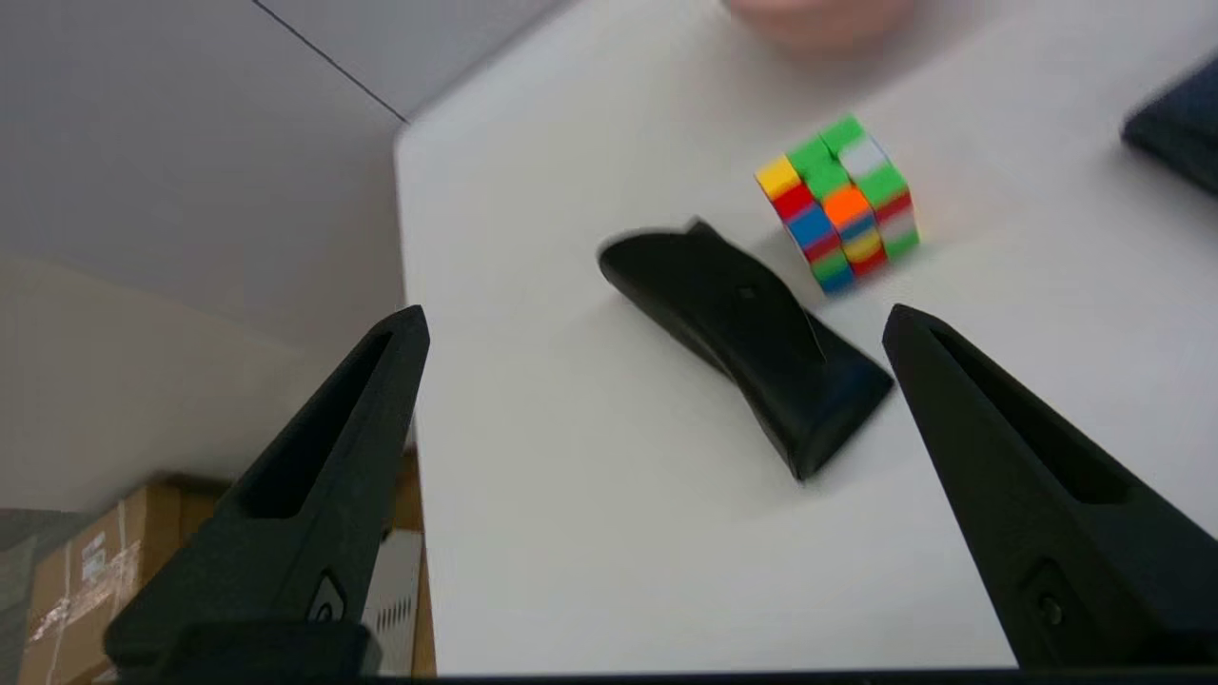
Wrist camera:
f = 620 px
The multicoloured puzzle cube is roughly 5 cm across.
